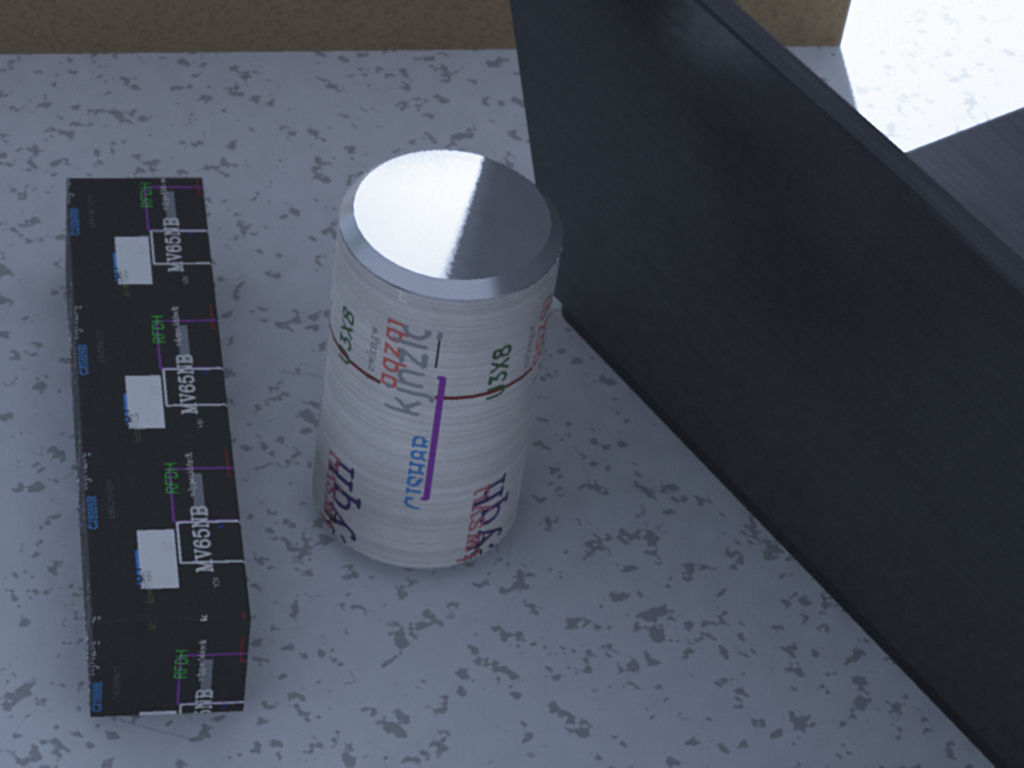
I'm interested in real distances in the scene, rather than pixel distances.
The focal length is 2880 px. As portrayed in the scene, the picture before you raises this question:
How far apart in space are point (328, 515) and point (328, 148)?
7.62 inches

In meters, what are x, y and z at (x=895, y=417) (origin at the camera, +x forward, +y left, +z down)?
(0.799, -0.106, 0.009)

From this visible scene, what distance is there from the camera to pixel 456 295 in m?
0.821

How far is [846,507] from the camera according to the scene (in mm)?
865

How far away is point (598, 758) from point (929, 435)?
0.491ft

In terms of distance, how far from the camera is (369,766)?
0.845 metres

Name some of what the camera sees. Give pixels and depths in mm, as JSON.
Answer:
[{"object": "can", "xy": [433, 356], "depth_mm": 836}]

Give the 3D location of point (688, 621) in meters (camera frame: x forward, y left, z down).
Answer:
(0.902, -0.055, 0.074)

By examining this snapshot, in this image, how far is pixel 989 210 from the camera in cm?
104.8

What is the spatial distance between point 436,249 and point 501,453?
0.257 ft

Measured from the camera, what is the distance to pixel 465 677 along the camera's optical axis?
874 millimetres

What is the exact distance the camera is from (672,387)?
37.00 inches

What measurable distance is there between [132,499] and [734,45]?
0.230 metres

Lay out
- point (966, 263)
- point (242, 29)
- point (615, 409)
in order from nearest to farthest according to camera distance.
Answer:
point (966, 263) < point (615, 409) < point (242, 29)

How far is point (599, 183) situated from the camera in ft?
2.950

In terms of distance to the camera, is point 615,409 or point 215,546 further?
point 615,409

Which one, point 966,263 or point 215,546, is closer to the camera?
point 966,263

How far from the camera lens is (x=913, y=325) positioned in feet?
2.487
